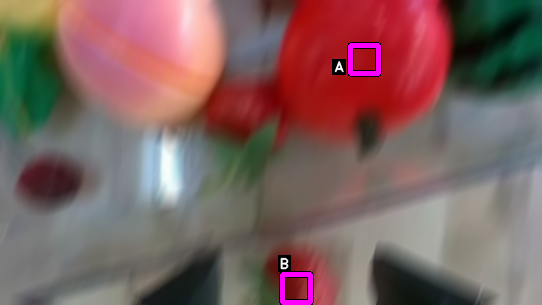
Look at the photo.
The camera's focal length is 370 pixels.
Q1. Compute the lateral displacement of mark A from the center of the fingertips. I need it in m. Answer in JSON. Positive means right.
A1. {"right_m": 0.017}

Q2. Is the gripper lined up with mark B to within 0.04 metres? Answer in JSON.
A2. {"estimate": true}

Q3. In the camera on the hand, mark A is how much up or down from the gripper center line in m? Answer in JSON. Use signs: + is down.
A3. {"down_m": -0.057}

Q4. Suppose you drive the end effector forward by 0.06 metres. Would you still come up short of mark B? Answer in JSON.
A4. {"estimate": false}

